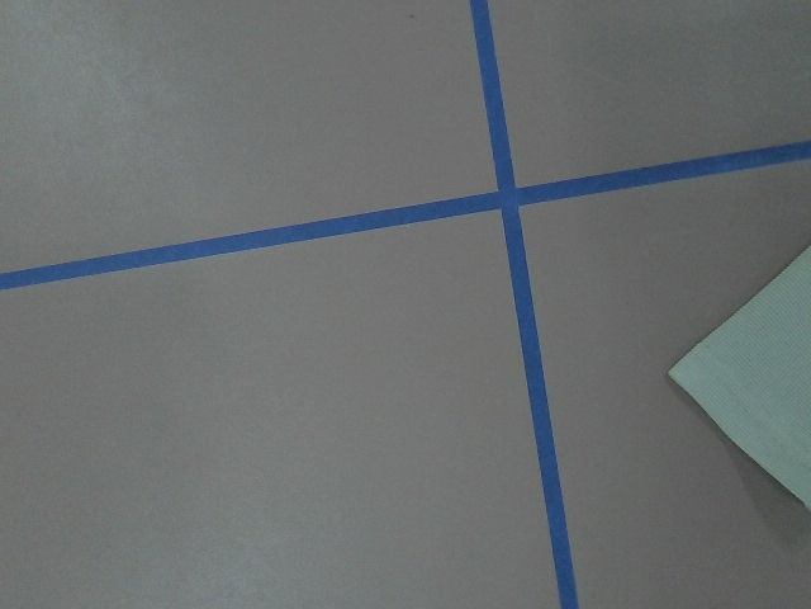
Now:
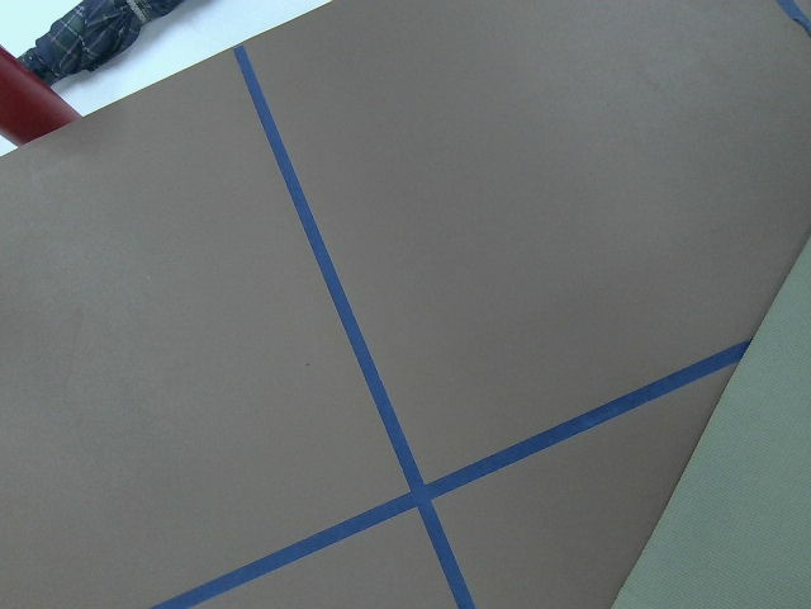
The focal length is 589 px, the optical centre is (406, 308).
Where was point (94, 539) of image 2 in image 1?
[125, 159]
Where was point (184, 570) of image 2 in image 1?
[223, 215]
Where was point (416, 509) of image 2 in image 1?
[499, 210]
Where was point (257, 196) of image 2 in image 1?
out of view
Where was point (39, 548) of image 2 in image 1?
[61, 154]
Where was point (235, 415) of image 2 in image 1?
[310, 57]
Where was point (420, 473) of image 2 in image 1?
[512, 176]
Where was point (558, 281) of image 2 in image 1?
out of view
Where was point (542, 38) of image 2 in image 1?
out of view
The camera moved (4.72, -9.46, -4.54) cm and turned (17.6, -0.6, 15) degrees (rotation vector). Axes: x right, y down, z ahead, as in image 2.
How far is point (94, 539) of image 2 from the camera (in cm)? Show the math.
Match in image 1: (125, 159)
Lens distortion: small
Without the rotation = (125, 159) rotated by (-17.6, 0.6, -15) degrees = (130, 417)
Shift in y = 417 − 539 = -122 px
Pixels from centre = 417 − 308 = 109 px
Depth = (focal length × move down − pixels from centre × move ahead) / shift = (589 × (-9.46) − 109 × (-4.54)) / (-122) = (-5571.94 − (-494.86)) / (-122) = -5077.08 / (-122) = 41.6 cm
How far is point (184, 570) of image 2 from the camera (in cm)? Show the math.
Match in image 1: (223, 215)
Lens distortion: small
Without the rotation = (223, 215) rotated by (-17.6, 0.6, -15) degrees = (234, 446)
Shift in y = 446 − 570 = -124 px
Pixels from centre = 446 − 308 = 138 px
Depth = (focal length × move down − pixels from centre × move ahead) / shift = (589 × (-9.46) − 138 × (-4.54)) / (-124) = (-5571.94 − (-626.52)) / (-124) = -4945.42 / (-124) = 39.9 cm
